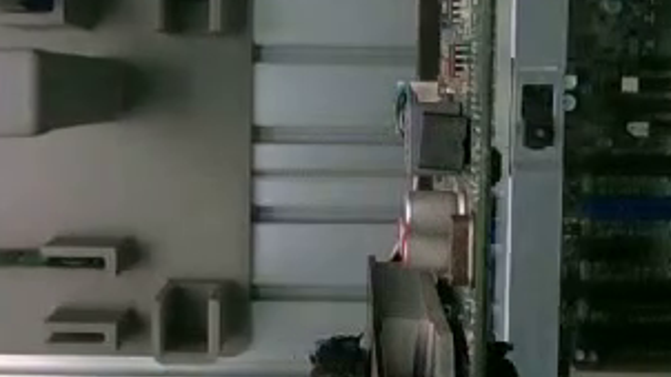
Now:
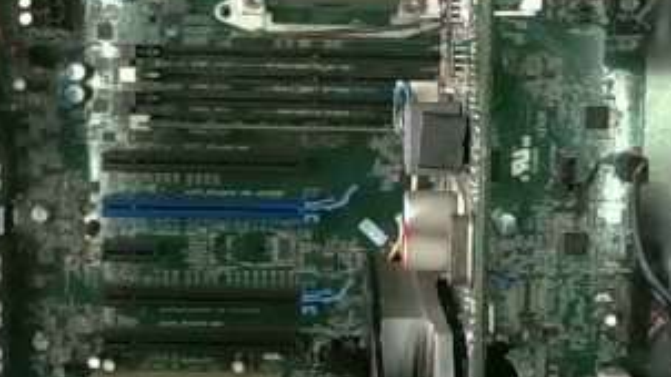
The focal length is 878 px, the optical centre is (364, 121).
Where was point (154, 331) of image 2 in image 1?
[624, 326]
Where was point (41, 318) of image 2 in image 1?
hidden
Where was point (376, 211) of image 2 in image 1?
out of view
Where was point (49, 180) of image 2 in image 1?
hidden
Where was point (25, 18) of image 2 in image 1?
hidden
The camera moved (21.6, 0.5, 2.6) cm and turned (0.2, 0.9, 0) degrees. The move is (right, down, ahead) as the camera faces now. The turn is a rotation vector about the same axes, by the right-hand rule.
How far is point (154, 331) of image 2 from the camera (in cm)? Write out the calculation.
Same point in image 1: (624, 326)
Lens distortion: small
Corrected for the turn = (624, 326) rotated by (-0.2, -0.9, 0) degrees = (609, 328)
Shift in x = 609 - 154 = 455 px
Pixels from centre = 609 - 364 = 245 px
Depth = (focal length * move right - pixels from centre * move ahead) / shift = (878 * 21.6 - 245 * 2.6) / 455 = (18964.8 - 637) / 455 = 18327.8 / 455 = 40.3 cm
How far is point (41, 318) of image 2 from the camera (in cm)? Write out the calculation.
Same point in image 1: hidden, so can't triangulate
Depth ≈ 39.8 cm
